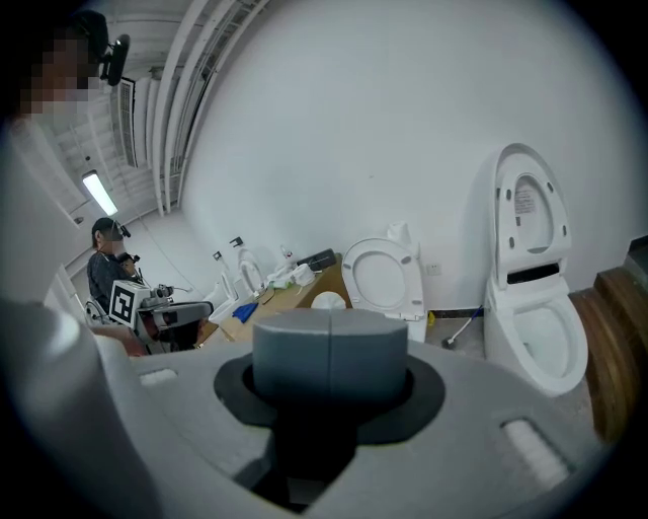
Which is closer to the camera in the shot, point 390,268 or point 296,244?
point 390,268

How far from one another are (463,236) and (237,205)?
194.6cm

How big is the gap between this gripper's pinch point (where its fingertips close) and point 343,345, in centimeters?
5.6

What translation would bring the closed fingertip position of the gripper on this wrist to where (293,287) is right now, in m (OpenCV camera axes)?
(-0.207, 0.159, 0.861)

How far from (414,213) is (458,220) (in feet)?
0.762

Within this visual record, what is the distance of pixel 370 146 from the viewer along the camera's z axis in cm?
67.7

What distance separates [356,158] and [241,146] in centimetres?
106.3

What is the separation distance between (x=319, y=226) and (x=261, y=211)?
0.634 metres

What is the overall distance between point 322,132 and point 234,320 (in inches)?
50.15

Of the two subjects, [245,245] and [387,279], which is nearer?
[387,279]

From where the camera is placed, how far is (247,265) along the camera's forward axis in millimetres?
1325

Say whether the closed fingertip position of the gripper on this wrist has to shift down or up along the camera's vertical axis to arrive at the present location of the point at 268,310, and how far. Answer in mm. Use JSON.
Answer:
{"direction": "down", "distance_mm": 271}

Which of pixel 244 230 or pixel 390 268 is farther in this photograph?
pixel 244 230

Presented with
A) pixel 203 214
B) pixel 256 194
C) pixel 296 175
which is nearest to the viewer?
pixel 296 175

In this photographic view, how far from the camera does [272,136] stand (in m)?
0.902

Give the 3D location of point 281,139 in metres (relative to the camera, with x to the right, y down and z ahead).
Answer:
(-0.303, -0.793, 0.884)

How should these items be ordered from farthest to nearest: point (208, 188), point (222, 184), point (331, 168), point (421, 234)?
1. point (208, 188)
2. point (222, 184)
3. point (331, 168)
4. point (421, 234)

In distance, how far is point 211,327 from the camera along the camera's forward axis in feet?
6.625

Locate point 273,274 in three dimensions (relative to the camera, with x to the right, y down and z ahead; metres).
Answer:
(-0.410, 0.153, 1.159)

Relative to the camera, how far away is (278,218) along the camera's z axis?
4.145 ft

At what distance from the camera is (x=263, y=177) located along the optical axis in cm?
112.8

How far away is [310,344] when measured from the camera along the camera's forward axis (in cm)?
5.6

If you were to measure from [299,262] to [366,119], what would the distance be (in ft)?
3.175

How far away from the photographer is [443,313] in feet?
2.945

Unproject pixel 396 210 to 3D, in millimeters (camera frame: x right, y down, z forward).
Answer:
(384, -242, 774)

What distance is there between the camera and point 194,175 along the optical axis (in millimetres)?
1757

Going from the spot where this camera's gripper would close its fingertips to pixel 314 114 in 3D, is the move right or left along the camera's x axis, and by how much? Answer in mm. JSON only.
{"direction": "left", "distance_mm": 61}
